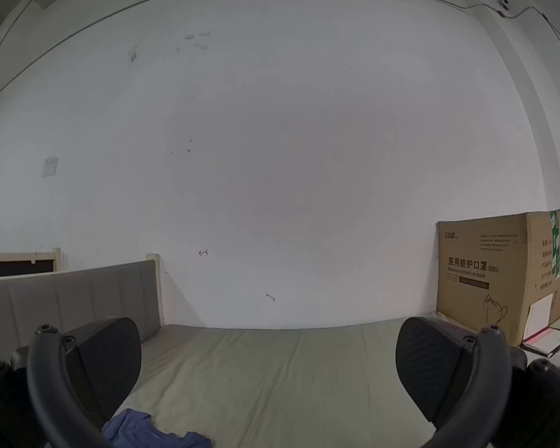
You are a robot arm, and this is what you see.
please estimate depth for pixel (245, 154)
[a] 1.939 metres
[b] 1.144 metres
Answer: b
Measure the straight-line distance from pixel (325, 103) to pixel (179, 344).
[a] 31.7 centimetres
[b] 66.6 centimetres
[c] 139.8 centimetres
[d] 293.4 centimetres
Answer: c
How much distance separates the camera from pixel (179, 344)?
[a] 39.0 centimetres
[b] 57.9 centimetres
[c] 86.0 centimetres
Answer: c
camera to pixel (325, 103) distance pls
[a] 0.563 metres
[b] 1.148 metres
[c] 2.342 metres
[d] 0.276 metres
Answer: b
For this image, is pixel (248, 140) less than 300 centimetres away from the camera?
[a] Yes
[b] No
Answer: a
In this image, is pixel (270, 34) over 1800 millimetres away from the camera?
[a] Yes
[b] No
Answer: b
